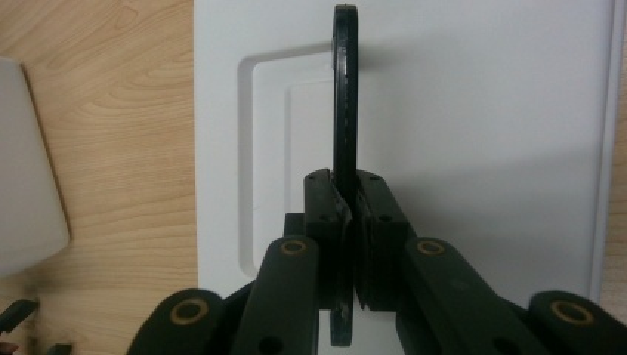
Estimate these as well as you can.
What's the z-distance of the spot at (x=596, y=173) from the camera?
10.7 cm
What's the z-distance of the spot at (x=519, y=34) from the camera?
11.5 cm
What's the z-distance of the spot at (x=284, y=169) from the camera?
18.4 cm
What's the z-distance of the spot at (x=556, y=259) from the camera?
11.8 cm
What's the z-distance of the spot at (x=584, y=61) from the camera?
10.4 cm
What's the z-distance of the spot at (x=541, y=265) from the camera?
12.1 cm
